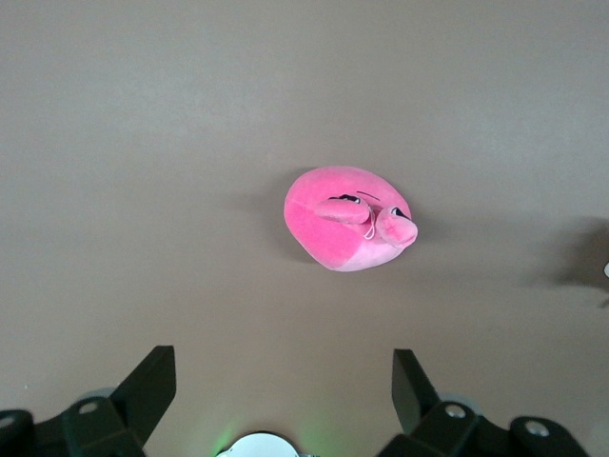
Side offset from my fingertips to the pink toy at x=345, y=214?
A: 5 cm to the left
B: 5 cm to the right

B: 5 cm to the right

From the fingertips, how far forward (along the gripper axis) is the pink toy at x=345, y=214?
A: 26 cm
B: 18 cm
C: 8 cm
D: 12 cm

A: 26 cm

